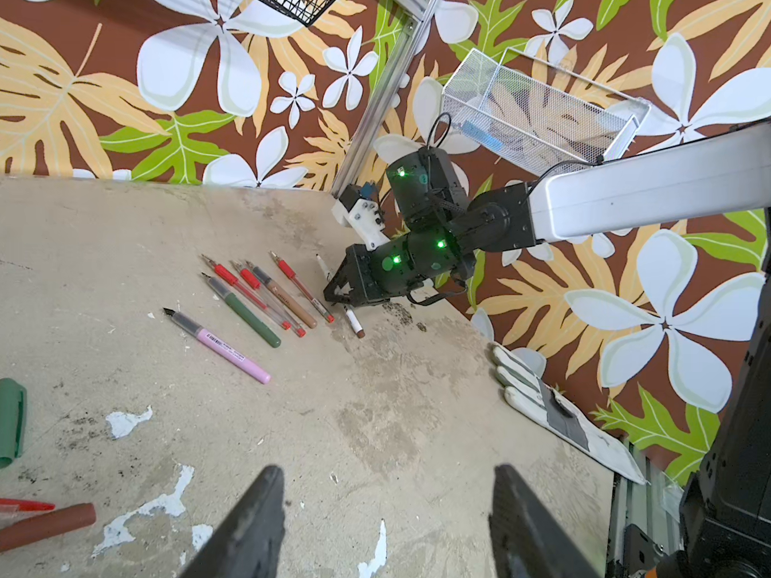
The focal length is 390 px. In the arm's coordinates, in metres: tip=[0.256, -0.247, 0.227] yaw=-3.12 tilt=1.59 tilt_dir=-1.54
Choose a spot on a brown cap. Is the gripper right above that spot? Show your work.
Brown cap: at (67, 519)
Where the gripper would land: below the picture
Gap right in the picture ≈ -0.104 m
Gap up in the picture ≈ 0.079 m
Picture right, in the arm's axes = (cos(yaw), sin(yaw)) = (cos(-3.12), sin(-3.12)) = (-1.000, -0.022)
Picture up, in the arm's axes = (-sin(yaw), cos(yaw)) = (0.022, -1.000)
Move = gap right × picture right + gap up × picture up = -0.104 × (-1.000, -0.022) + 0.079 × (0.022, -1.000) = (0.106, -0.077) m
Target = tip + move = (0.256, -0.247) + (0.106, -0.077) = (0.362, -0.324) m
Distance to move = √(0.106² + (-0.077)²) = 0.131 m
Lined up (within 0.02 m)? 0.131 ≥ 0.02, so no
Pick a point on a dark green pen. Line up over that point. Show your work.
Dark green pen: at (216, 284)
Where the gripper would land: below the picture
Gap right in the picture ≈ -0.119 m
Gap up in the picture ≈ 0.326 m
Picture right, in the arm's axes = (cos(yaw), sin(yaw)) = (cos(-3.12), sin(-3.12)) = (-1.000, -0.022)
Picture up, in the arm's axes = (-sin(yaw), cos(yaw)) = (0.022, -1.000)
Move = gap right × picture right + gap up × picture up = -0.119 × (-1.000, -0.022) + 0.326 × (0.022, -1.000) = (0.126, -0.323) m
Target = tip + move = (0.256, -0.247) + (0.126, -0.323) = (0.382, -0.570) m
Distance to move = √(0.126² + (-0.323)²) = 0.347 m
Lined up before the move (within 0.02 m)? 0.347 ≥ 0.02, so no
